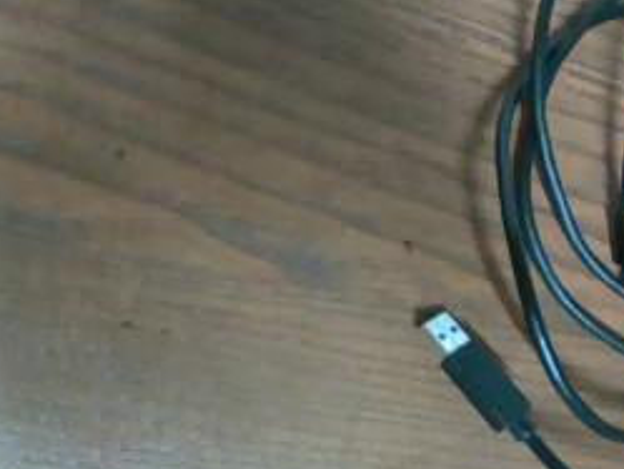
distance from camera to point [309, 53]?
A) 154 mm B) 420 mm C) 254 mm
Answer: C)
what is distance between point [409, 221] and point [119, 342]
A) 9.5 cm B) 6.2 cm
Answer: A)
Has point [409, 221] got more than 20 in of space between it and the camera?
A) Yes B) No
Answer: B)
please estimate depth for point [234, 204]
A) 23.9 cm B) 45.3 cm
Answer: A)
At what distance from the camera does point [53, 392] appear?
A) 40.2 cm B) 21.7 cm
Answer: B)
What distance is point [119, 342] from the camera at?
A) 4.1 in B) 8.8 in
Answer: B)
